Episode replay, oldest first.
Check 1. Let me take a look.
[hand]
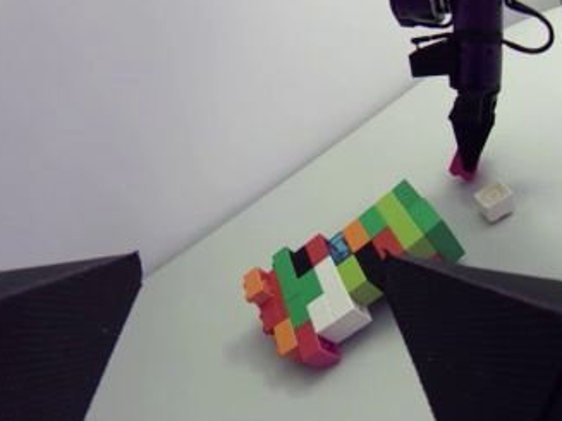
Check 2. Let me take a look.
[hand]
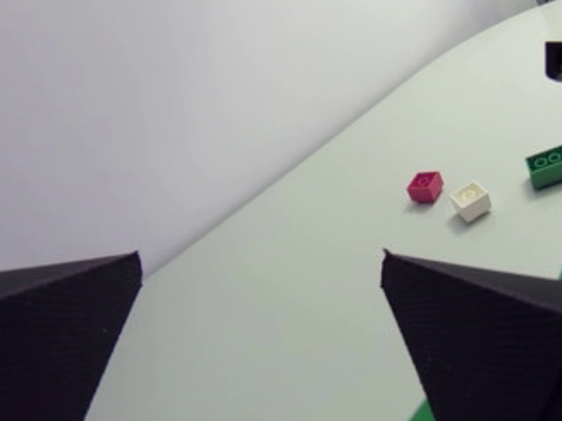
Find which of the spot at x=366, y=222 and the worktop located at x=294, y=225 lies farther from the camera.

worktop located at x=294, y=225

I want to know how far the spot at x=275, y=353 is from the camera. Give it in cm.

36.3

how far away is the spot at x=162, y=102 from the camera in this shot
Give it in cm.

64.3

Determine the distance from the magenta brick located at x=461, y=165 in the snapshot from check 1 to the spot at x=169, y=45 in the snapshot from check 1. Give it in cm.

50.0

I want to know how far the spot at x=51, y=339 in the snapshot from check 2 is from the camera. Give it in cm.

6.5

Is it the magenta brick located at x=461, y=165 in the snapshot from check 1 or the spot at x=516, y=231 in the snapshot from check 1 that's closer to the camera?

spot at x=516, y=231 in the snapshot from check 1

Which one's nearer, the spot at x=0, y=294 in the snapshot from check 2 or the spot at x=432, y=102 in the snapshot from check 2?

spot at x=0, y=294 in the snapshot from check 2

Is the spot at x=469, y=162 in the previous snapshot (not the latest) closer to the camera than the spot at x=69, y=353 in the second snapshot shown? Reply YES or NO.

NO.

